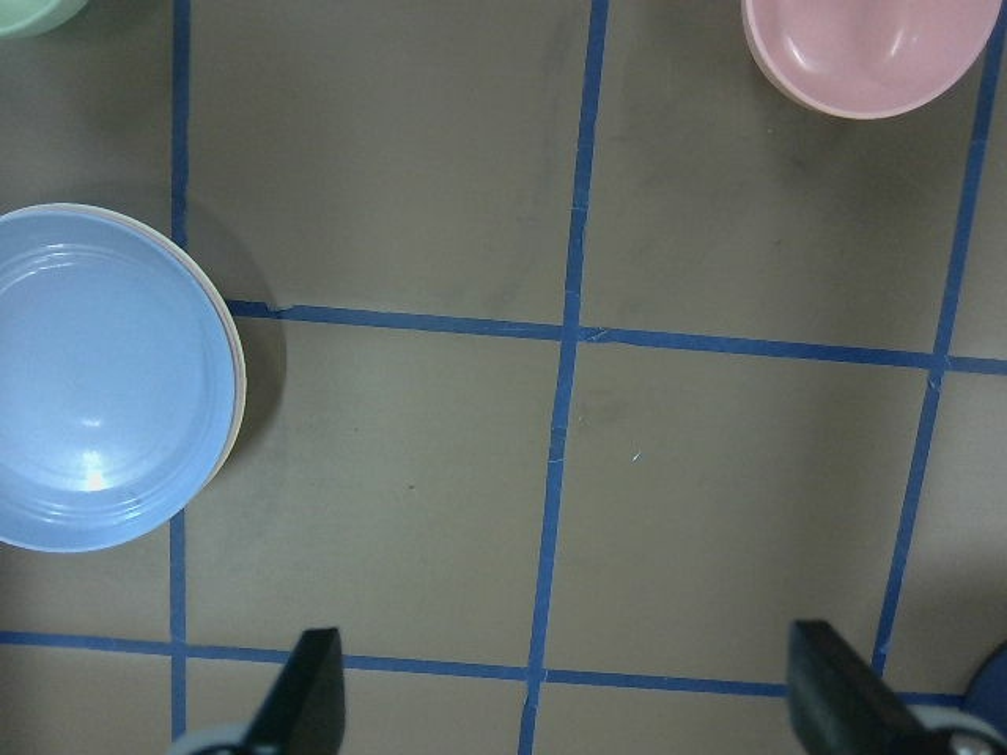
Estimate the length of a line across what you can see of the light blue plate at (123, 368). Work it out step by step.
Actual size ≈ 19.7 cm
Edges: (121, 216), (121, 541)
Size in the image = 541 - 216 = 325 px
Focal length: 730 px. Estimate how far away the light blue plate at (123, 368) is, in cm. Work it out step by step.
Distance from the camera = focal length × actual size / size in the image = 730 × 19.7 / 325 = 44.2 cm
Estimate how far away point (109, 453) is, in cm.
46.0
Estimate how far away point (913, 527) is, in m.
0.482
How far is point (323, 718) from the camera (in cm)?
12.9
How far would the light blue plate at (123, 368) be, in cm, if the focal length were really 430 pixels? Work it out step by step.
Distance from the camera = focal length × actual size / size in the image = 430 × 19.7 / 325 = 26.1 cm
